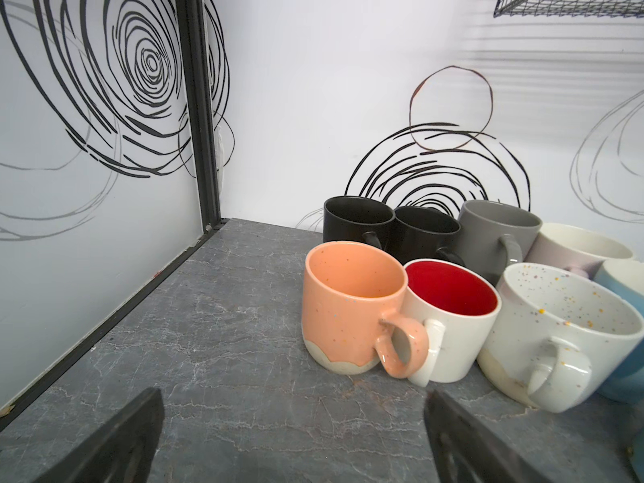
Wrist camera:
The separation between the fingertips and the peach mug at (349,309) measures 124 mm.
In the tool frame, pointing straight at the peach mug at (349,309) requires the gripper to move down.
